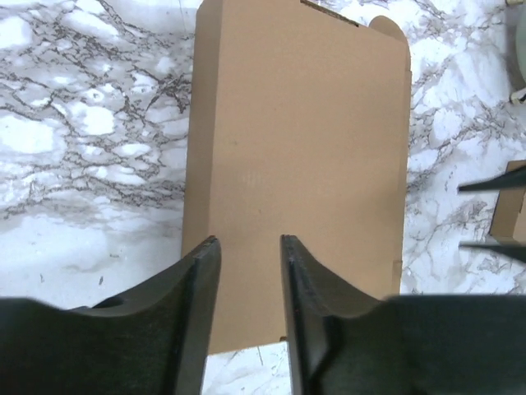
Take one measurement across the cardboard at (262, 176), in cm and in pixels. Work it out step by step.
True span ≈ 19.9 cm
Endpoints: (186, 172), (405, 184)
Apparent span = sqrt((405 - 186)^2 + (184 - 172)^2) = 219 px
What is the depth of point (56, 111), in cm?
22.1
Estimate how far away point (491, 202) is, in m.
0.499
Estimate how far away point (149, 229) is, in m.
0.253
